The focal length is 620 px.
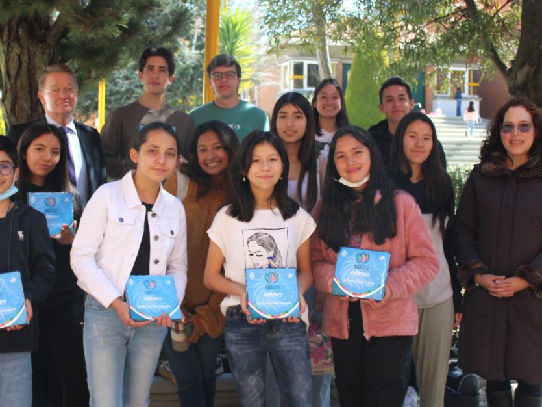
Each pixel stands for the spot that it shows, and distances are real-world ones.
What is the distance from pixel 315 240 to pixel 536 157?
1.32m

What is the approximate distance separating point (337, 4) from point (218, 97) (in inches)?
87.7

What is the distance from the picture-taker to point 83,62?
209 inches

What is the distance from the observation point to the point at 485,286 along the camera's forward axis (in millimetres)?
3492

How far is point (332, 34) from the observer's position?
6719 mm

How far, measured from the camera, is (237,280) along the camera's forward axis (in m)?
3.23

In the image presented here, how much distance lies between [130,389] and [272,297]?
35.9 inches

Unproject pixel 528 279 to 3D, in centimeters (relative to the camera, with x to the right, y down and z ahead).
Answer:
(137, 40, 338)

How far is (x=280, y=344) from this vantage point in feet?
10.3

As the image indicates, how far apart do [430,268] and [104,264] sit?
65.6 inches

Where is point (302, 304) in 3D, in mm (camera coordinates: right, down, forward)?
(153, 498, 3081)

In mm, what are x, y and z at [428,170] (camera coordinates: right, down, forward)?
(937, -196, 3762)

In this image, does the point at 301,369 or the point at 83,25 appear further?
the point at 83,25

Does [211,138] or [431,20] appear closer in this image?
[211,138]

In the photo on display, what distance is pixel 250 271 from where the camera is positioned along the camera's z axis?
297 centimetres

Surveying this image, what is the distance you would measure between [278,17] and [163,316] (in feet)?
15.6

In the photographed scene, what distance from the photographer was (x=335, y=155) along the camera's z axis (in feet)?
11.2

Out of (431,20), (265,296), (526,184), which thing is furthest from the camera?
(431,20)

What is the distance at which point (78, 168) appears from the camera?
12.4 ft

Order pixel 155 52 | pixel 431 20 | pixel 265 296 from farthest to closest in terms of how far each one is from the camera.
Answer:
1. pixel 431 20
2. pixel 155 52
3. pixel 265 296

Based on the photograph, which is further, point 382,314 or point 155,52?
point 155,52

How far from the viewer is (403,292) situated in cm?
316

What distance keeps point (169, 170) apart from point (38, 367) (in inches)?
58.2
